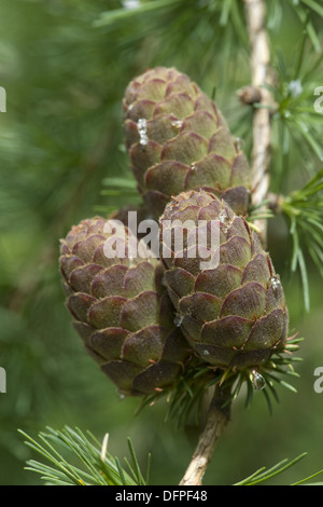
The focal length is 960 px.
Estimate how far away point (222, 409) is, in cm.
15.3
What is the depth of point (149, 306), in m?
0.153
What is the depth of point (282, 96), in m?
0.186
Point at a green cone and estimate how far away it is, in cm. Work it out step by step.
Location: (122, 310)
Edge pixels: (79, 225), (160, 387)
Apparent size = √((160 − 79)² + (387 − 225)²) = 181 px
True size ≈ 2.9 cm
Depth = focal length × true size ÷ apparent size = 960 × 2.9 ÷ 181 = 15.4 cm
